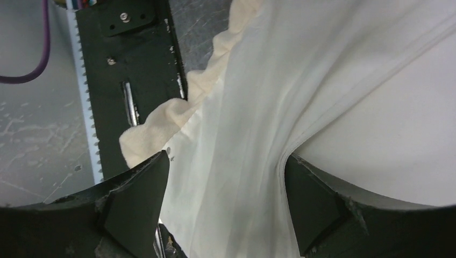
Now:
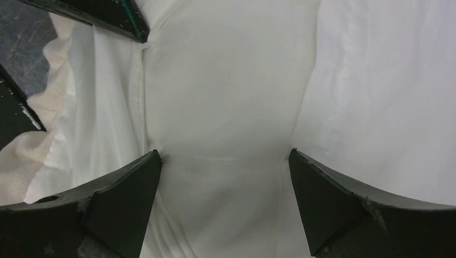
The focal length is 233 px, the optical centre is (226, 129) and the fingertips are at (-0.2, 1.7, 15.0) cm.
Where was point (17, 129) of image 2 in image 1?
[168, 91]
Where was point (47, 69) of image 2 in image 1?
[206, 51]
